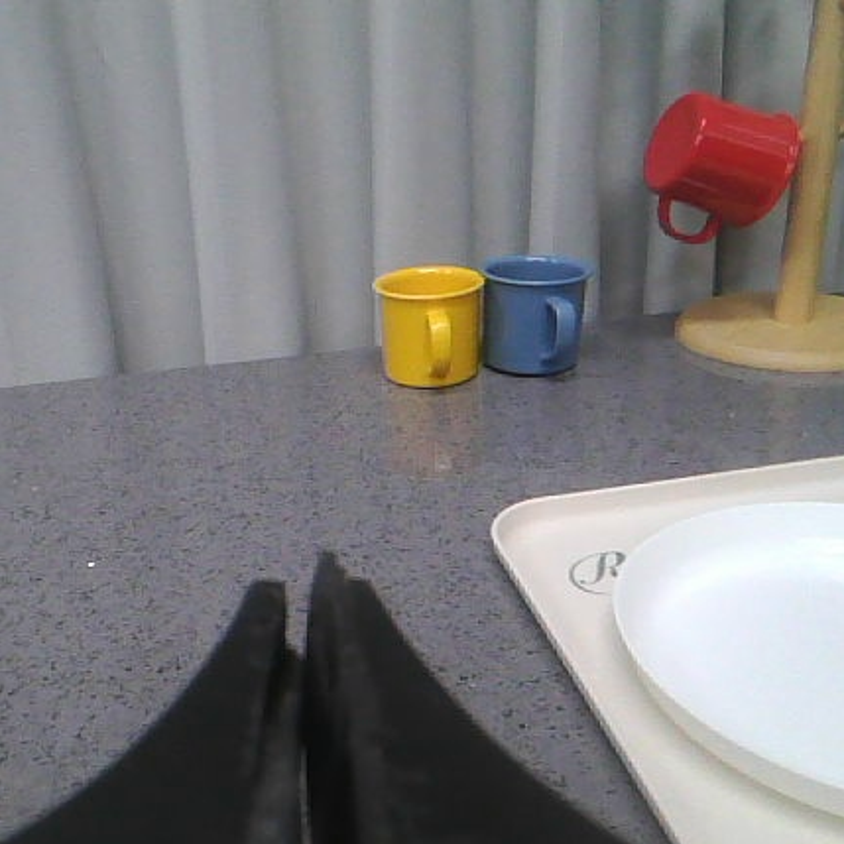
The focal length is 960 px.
What's the grasp width for the red mug? Answer in m. No need to be exact. Leave out the unit.
0.09

Camera distance of the white plate? Answer in m. No need to be exact. Leave out the unit.
0.39

